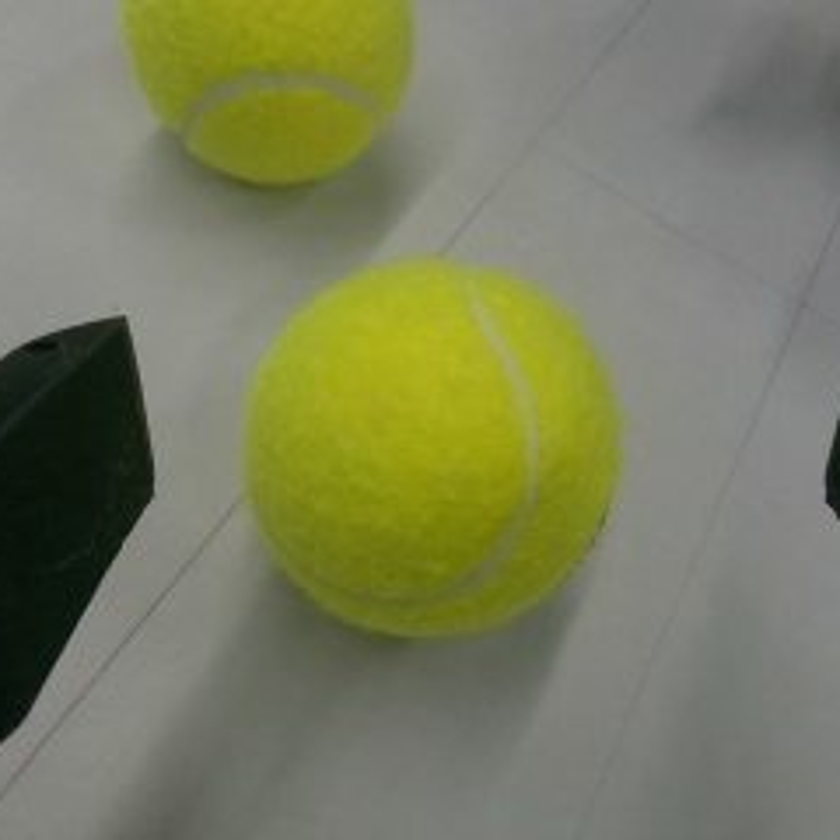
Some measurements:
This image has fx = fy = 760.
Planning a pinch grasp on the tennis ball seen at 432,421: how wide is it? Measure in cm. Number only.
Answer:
6.0
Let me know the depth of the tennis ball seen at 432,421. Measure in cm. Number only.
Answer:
10.7
